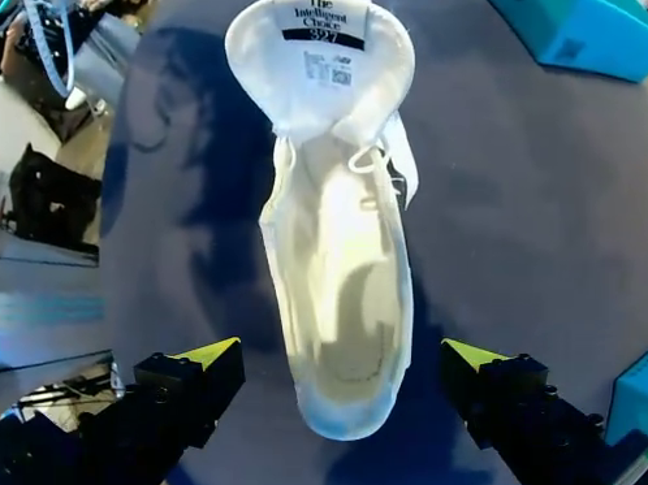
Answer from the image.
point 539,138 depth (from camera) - 205 millimetres.
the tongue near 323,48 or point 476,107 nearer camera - The tongue near 323,48.
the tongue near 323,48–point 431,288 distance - 192 millimetres.
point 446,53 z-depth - 235 millimetres.
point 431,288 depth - 215 millimetres.
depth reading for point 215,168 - 270 millimetres.
